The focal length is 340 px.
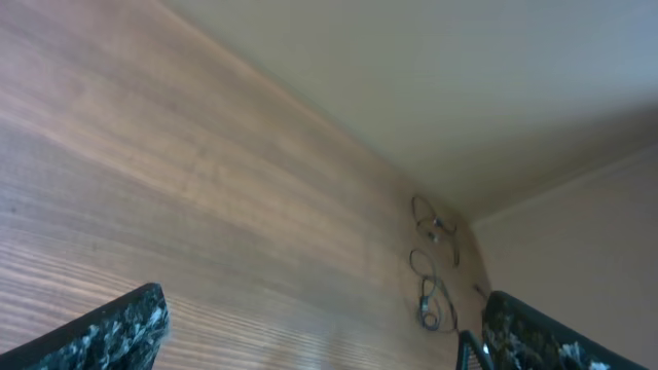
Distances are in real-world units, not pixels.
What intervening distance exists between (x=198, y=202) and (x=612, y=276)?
3.198 feet

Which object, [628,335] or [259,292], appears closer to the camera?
[259,292]

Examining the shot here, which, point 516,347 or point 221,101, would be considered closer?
point 516,347

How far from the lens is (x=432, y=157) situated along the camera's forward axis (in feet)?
3.09

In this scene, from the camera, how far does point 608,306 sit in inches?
31.56

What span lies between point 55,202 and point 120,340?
36.3 cm

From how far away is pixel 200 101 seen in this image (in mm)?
561

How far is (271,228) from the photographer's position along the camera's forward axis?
0.53 m

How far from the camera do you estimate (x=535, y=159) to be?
944 mm

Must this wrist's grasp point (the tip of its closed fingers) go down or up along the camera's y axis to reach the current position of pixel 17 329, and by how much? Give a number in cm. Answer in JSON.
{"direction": "down", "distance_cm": 9.0}

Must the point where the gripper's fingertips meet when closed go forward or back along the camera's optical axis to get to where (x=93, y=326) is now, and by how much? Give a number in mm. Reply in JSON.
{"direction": "back", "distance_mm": 28}

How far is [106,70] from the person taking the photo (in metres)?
0.47

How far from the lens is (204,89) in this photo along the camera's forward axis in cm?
57.9

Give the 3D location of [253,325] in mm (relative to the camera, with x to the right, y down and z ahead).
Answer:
(-99, 181, 432)

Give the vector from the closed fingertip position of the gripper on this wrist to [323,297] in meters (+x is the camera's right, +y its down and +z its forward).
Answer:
(-0.009, 0.146, 0.441)

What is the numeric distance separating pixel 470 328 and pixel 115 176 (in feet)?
2.65

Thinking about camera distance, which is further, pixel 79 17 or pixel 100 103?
pixel 79 17

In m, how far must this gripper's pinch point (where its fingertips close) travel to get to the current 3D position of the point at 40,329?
0.34

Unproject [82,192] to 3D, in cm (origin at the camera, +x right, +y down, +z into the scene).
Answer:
(-27.6, 0.8, 37.0)

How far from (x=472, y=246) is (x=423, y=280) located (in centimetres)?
38.4

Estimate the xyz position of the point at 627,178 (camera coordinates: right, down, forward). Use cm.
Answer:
(80.0, -2.0, 88.5)

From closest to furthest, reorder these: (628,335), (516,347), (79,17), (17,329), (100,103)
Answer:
1. (516,347)
2. (17,329)
3. (100,103)
4. (79,17)
5. (628,335)

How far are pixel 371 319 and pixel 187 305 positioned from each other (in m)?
0.33

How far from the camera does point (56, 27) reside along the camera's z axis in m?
0.44

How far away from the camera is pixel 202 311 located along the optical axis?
39.6cm

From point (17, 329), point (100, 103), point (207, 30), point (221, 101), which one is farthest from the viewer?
point (207, 30)

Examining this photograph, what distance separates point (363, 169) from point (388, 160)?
0.14 m
